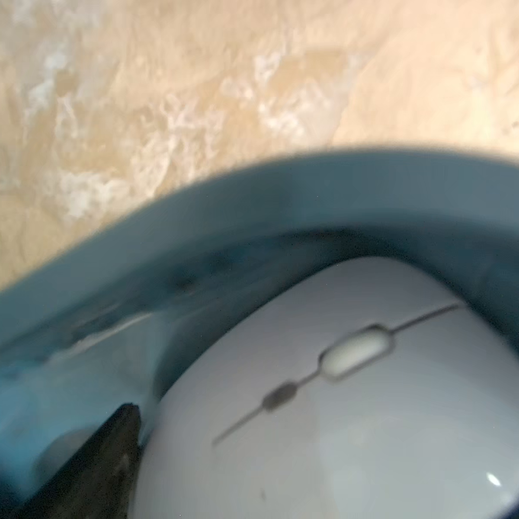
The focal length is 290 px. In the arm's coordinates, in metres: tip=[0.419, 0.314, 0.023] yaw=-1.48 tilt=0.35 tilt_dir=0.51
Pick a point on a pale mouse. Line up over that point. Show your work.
Pale mouse: pixel (353, 405)
Spot straight below the gripper: (251, 405)
Offset right in the picture ≈ 0.027 m
Offset up in the picture ≈ 0.028 m
Picture right, in the arm's axes = (cos(yaw), sin(yaw)) = (cos(-1.48), sin(-1.48)) = (0.091, -0.996)
Picture up, in the arm's axes = (-sin(yaw), cos(yaw)) = (0.996, 0.091)
Move = offset right × picture right + offset up × picture up = 0.027 × (0.091, -0.996) + 0.028 × (0.996, 0.091) = (0.030, -0.024) m
New position = tip + move = (0.419, 0.314) + (0.030, -0.024) = (0.449, 0.290) m
Distance to move = √(0.030² + (-0.024)²) = 0.038 m
Lined up before the move (within 0.02 m)? 0.038 ≥ 0.02, so no
